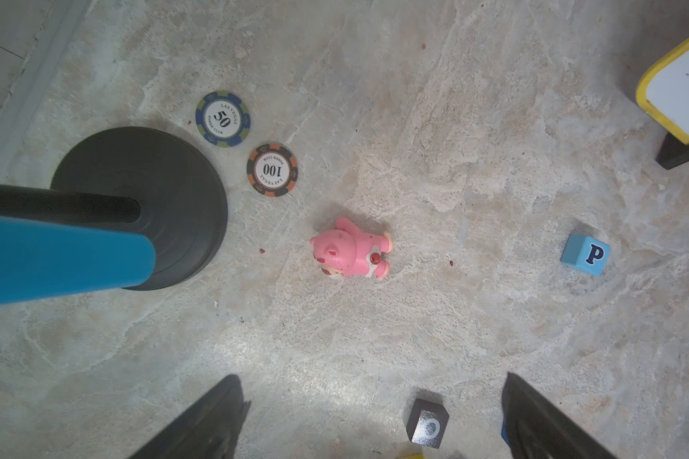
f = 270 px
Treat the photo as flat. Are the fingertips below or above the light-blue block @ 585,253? below
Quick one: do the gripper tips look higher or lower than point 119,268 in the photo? lower
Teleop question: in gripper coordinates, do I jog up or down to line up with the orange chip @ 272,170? up
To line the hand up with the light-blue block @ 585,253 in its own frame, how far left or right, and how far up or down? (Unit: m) right by 0.190 m and down by 0.040 m
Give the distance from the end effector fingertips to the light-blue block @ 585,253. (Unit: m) 0.243 m
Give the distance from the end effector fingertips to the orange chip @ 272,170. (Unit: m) 0.174 m
